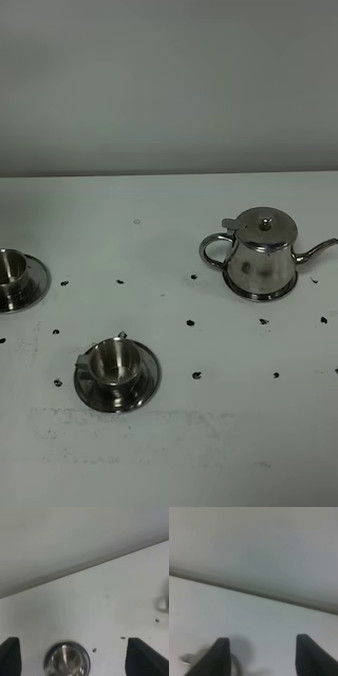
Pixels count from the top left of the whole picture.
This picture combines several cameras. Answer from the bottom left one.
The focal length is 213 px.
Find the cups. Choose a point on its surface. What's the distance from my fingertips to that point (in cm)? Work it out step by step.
Where the fingertips would meet: pixel (75, 644), depth ≈ 12.4 cm
Cups: pixel (66, 661), depth ≈ 43.0 cm
Ahead = object depth − fingertip depth = 43.0 − 12.4 = 30.6 cm
Right of the fingertips ≈ -0.9 cm
Down from the fingertips ≈ 10.7 cm
Straight-line distance = √(ahead² + right² + down²) = √(30.6² + (-0.9)² + 10.7²) = 32.4 cm
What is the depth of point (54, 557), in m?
0.56
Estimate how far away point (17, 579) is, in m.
0.58
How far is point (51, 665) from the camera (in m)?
0.43
